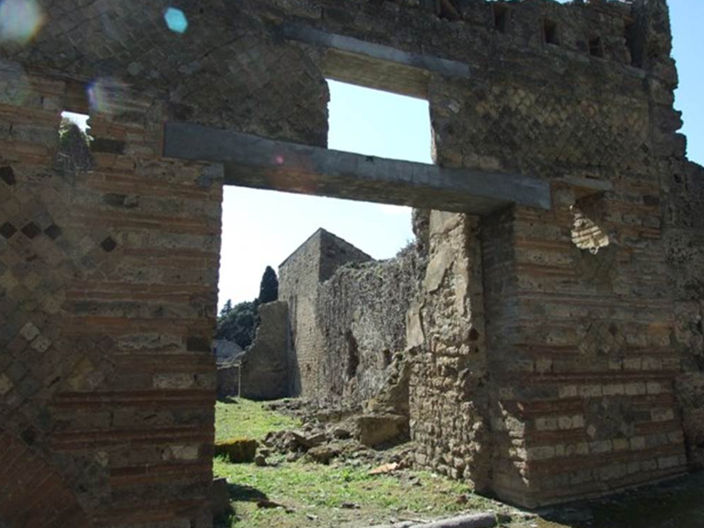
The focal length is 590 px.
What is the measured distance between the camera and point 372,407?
9399 millimetres

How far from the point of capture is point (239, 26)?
17.4ft

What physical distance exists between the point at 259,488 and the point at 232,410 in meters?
10.8

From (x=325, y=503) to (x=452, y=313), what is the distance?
2479mm

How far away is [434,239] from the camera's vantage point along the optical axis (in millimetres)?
7485

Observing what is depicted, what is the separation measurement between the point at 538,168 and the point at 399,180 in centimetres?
176

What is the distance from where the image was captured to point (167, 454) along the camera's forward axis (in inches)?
169

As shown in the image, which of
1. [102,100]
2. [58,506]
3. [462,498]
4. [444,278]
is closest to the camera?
[58,506]

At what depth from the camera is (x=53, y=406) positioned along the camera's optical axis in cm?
409

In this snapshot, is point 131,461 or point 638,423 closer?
point 131,461

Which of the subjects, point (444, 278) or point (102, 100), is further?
point (444, 278)

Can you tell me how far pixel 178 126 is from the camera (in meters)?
4.84

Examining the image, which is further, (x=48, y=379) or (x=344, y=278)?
(x=344, y=278)

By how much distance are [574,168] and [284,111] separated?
3326 mm

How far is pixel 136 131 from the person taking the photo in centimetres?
472

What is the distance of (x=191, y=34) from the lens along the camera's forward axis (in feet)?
16.7

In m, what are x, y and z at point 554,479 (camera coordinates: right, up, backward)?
(1.92, -2.04, -5.58)

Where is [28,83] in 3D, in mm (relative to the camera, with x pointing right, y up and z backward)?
(-2399, 1342, -4388)

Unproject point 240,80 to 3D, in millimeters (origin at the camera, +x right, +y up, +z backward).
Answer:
(-981, 1616, -5205)

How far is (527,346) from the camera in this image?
5.79 metres

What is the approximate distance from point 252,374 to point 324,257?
5.55 metres

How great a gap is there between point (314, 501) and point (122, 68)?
173 inches

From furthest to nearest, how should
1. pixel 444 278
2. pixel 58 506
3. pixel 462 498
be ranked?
pixel 444 278 > pixel 462 498 > pixel 58 506
